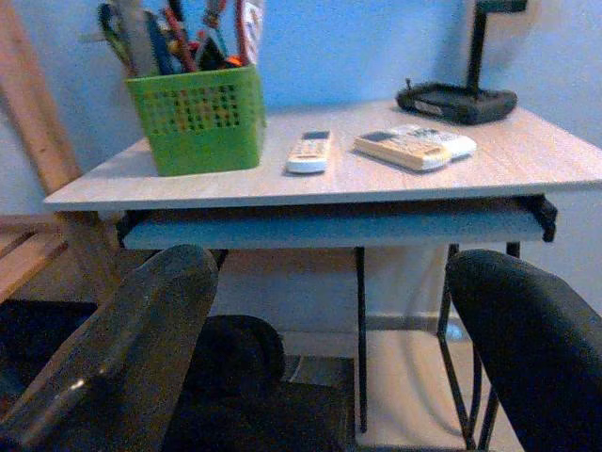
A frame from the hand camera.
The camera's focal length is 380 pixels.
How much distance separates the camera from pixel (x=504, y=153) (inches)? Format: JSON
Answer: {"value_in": 18.2}
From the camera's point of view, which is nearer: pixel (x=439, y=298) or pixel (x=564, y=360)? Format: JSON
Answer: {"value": "pixel (x=564, y=360)"}
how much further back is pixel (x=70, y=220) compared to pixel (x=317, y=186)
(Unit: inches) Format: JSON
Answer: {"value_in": 2.7}
